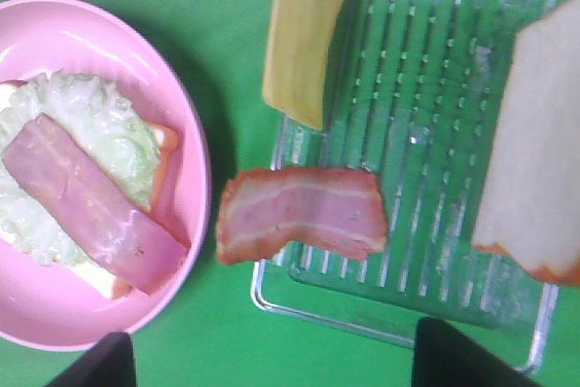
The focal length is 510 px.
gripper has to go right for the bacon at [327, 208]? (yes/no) yes
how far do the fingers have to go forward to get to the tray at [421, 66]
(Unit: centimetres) Estimated 18.8cm.
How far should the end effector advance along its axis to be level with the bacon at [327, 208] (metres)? Approx. 0.174m.
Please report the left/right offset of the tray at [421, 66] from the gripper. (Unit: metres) Approximately 0.088m to the right.
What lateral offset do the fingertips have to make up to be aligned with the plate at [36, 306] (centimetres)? 14.5cm to the left.
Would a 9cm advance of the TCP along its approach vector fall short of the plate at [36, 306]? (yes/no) yes
